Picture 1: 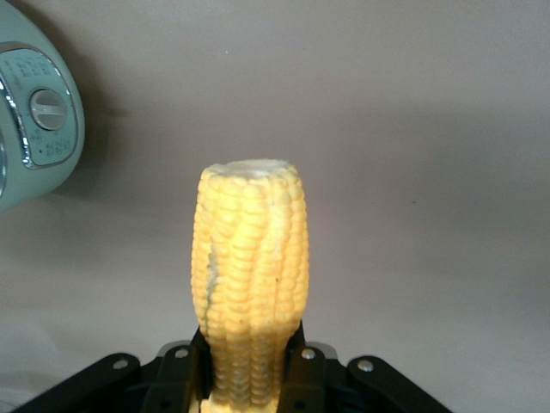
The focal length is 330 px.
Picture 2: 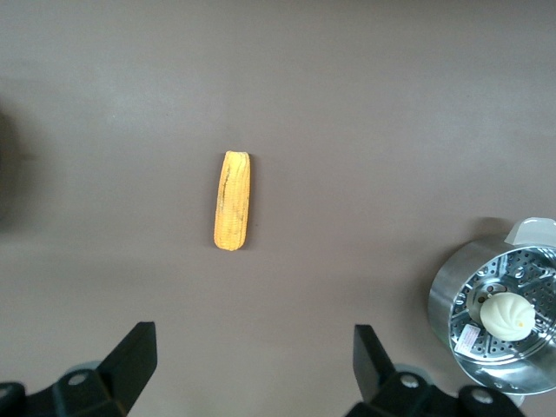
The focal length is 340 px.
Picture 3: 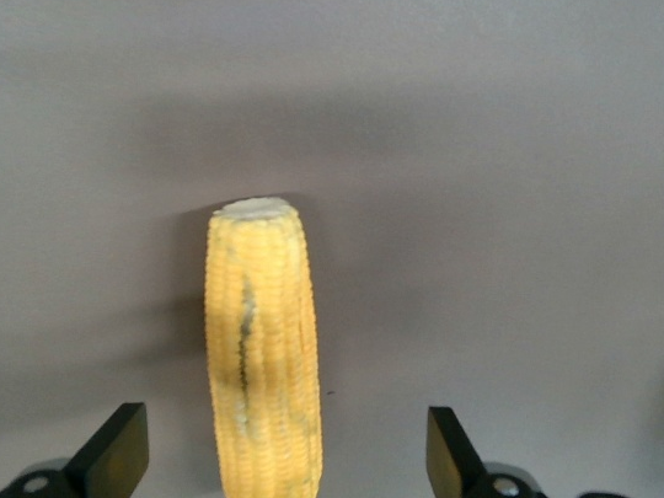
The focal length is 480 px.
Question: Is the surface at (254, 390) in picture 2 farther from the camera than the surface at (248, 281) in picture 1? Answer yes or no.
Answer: yes

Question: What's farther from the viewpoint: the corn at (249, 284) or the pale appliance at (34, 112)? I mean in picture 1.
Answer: pale appliance

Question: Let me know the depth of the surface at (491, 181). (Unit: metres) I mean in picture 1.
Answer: 0.397

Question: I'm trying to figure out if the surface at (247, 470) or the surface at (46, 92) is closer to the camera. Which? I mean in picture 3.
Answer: surface at (46, 92)

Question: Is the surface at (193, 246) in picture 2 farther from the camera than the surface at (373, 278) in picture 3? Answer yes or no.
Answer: yes

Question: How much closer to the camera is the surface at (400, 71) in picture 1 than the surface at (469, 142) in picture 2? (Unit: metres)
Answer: 0.177

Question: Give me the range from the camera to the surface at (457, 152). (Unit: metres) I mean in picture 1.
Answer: 0.387

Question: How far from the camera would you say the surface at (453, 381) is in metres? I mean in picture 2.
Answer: 0.600

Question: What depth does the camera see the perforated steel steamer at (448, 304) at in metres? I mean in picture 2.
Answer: 0.505

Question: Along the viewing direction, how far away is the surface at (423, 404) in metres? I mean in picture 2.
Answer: 0.095

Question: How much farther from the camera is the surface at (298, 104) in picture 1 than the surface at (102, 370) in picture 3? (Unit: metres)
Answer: 0.174

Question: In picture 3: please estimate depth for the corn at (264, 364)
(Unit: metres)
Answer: 0.192

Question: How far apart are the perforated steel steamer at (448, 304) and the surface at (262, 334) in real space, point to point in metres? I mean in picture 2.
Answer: 0.308

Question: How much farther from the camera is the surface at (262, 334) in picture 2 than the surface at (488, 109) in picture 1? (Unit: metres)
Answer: 0.227

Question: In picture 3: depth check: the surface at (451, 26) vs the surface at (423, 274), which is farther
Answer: surface at (423, 274)

